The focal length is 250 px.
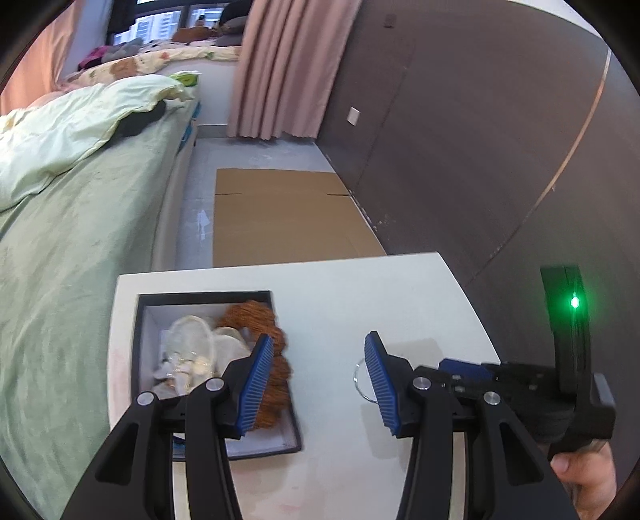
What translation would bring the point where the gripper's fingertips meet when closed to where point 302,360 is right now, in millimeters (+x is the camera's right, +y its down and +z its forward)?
(-16, 44, 85)

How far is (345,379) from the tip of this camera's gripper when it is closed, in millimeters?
107

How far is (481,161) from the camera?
0.560m

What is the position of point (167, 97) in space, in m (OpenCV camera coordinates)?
(-0.434, -0.500, 0.455)

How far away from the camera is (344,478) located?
0.499 feet

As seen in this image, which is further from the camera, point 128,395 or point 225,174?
point 225,174

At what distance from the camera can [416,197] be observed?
84.2cm

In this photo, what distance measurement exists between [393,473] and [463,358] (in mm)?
165

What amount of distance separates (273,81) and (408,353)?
149.6 cm

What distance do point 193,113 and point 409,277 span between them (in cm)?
117.1

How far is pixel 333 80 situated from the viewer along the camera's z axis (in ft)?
3.940

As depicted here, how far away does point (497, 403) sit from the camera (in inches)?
2.24

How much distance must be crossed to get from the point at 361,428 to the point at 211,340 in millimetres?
148

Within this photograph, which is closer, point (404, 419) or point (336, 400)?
point (404, 419)

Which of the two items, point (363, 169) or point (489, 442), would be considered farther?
point (363, 169)

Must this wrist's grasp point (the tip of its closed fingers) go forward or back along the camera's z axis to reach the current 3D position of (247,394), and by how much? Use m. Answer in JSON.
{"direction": "back", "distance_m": 0.058}

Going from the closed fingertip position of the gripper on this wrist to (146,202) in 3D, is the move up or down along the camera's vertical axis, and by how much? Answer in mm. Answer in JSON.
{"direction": "up", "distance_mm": 159}

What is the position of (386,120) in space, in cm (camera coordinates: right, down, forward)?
(29.4, -68.2, 90.8)

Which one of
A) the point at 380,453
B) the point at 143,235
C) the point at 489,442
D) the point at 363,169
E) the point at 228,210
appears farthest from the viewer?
the point at 363,169

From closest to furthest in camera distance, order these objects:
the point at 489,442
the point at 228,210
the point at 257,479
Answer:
the point at 489,442
the point at 257,479
the point at 228,210

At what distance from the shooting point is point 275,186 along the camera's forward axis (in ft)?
3.778

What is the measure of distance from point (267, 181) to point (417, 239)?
0.779m

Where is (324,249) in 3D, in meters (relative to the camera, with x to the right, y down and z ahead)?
(0.015, -0.095, 0.961)

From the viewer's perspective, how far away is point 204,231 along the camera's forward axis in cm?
86.7

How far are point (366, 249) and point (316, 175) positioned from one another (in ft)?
1.910

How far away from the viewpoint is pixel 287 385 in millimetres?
139

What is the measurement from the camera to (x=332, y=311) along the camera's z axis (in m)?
0.256
